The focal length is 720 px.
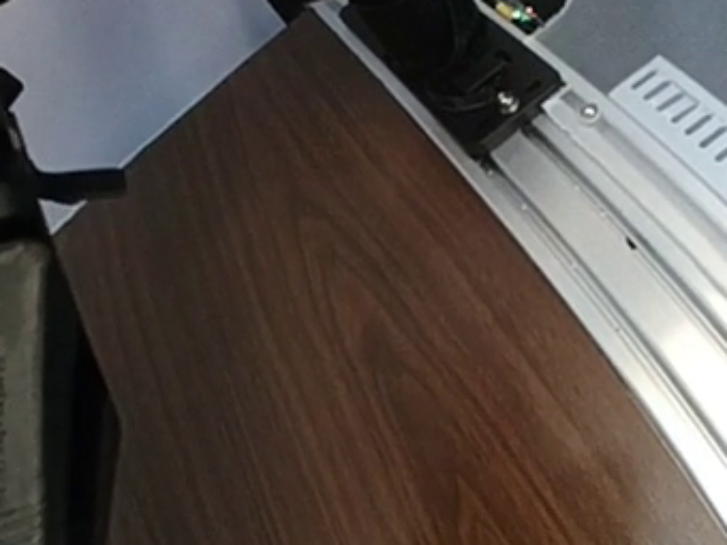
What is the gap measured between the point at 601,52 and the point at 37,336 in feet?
1.19

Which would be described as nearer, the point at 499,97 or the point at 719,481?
the point at 719,481

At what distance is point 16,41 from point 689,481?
22.06 inches

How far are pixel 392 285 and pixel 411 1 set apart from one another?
0.16 meters

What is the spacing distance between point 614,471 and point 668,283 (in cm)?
8.7

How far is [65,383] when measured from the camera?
0.10 m

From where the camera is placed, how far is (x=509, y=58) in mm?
404

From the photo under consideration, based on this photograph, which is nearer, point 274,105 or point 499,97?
point 499,97

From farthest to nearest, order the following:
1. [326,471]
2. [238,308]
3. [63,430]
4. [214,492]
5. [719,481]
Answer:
[238,308]
[214,492]
[326,471]
[719,481]
[63,430]

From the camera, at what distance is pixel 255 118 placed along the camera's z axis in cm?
51.6

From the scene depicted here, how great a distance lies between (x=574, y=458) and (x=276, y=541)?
0.497 feet

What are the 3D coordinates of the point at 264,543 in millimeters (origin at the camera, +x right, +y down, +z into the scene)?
(-48, 136, 340)

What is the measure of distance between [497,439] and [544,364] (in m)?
0.04

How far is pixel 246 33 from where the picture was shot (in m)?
0.60

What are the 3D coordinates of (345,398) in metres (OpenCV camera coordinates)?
(-0.009, 0.064, 0.360)

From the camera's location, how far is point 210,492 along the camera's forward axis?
1.219ft

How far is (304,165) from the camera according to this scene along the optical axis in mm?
462

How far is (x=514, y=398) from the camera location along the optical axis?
0.32 metres

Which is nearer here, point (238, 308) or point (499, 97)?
point (499, 97)

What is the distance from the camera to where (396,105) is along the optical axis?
1.462ft

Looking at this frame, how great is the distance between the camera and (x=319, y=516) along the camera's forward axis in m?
0.33

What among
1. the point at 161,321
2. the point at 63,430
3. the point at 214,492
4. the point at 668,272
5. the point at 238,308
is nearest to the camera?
the point at 63,430

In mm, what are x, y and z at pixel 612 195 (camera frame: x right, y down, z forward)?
(122, -38, 338)
